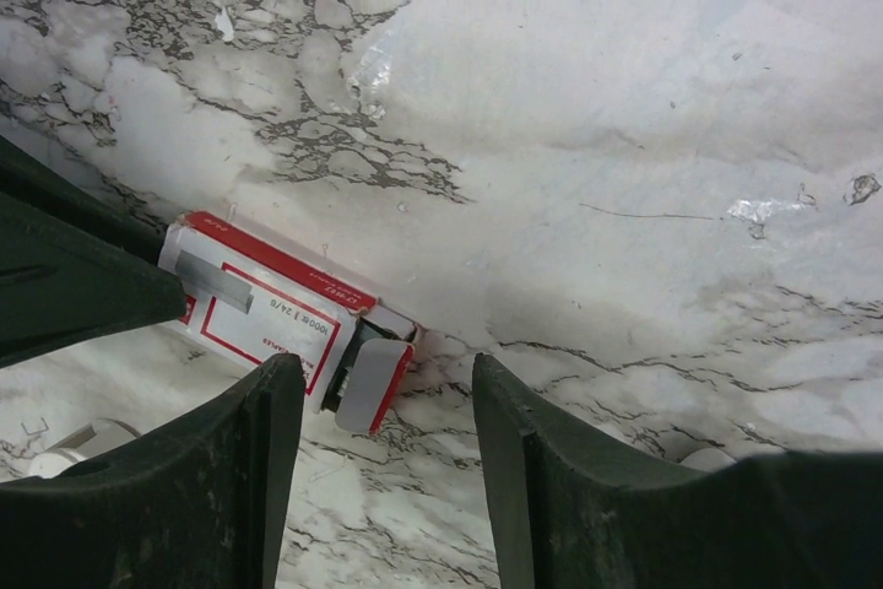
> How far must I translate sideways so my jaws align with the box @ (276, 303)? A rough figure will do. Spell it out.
Left by three centimetres
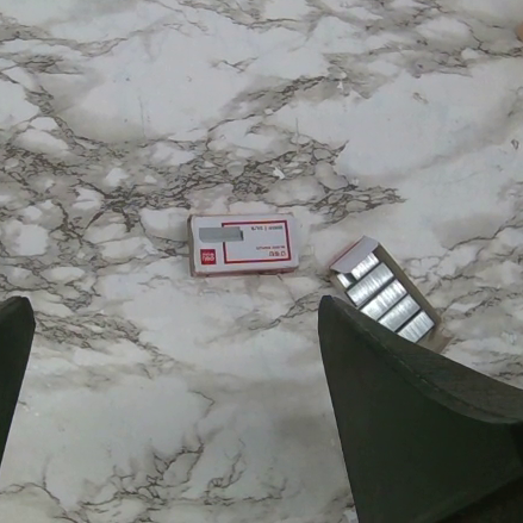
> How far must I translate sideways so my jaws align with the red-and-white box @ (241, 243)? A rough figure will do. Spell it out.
Right by four centimetres
